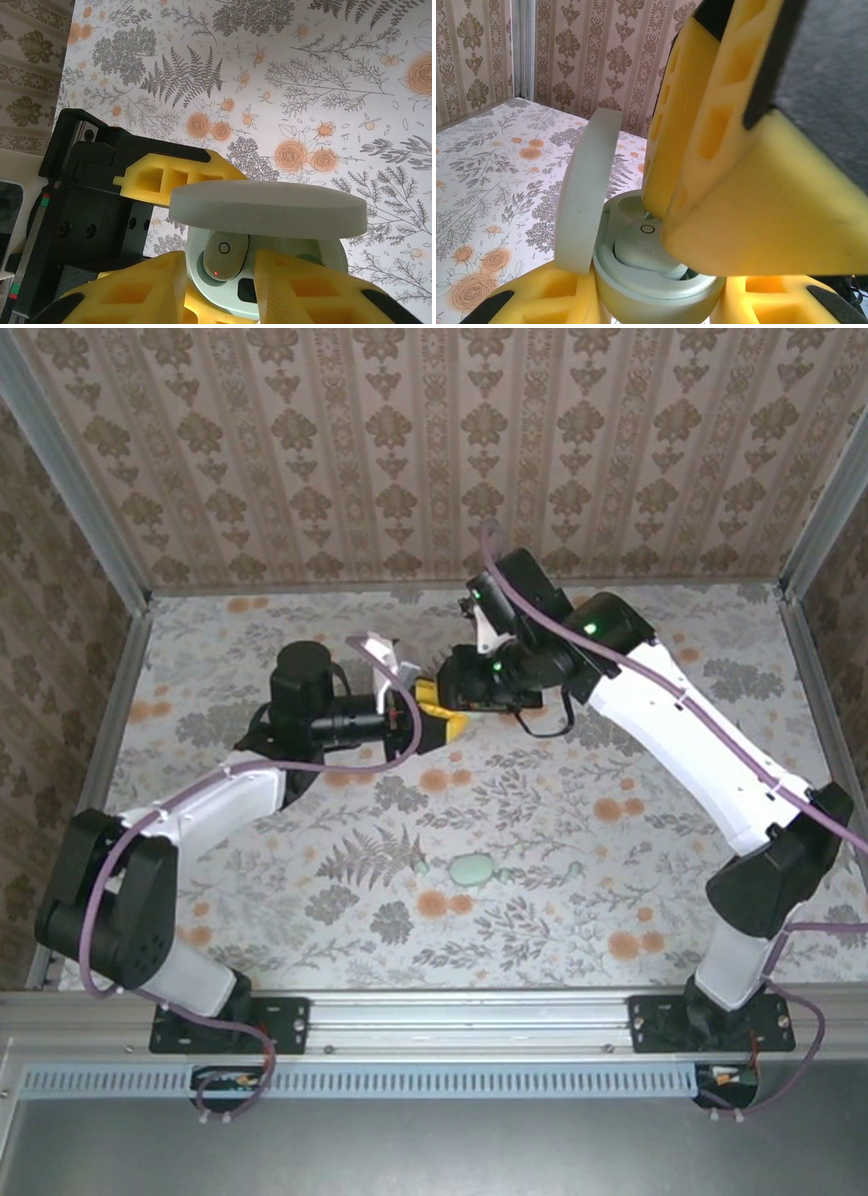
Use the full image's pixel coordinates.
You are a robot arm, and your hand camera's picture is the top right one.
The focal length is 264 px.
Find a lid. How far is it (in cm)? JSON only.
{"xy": [587, 192], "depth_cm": 5.5}
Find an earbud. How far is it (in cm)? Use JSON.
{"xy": [641, 250], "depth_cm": 6.9}
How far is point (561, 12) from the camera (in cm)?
64.4
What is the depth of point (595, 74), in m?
0.703
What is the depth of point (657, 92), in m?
0.694
